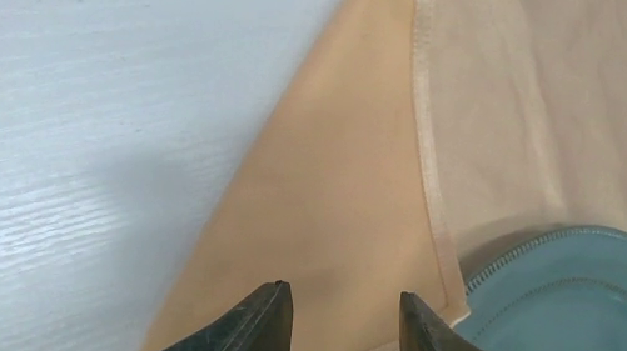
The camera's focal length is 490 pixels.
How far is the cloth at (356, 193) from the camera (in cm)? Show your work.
Actual size ≈ 9.7 cm
Edges: (259, 138), (452, 247)
Size in the image = sqrt((452 - 259)^2 + (247 - 138)^2) = 222 px
Distance from the camera = focal length * actual size / size in the image = 490 * 9.7 / 222 = 21.4 cm
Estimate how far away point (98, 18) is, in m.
0.170
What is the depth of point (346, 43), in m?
0.204
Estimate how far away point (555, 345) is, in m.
0.248
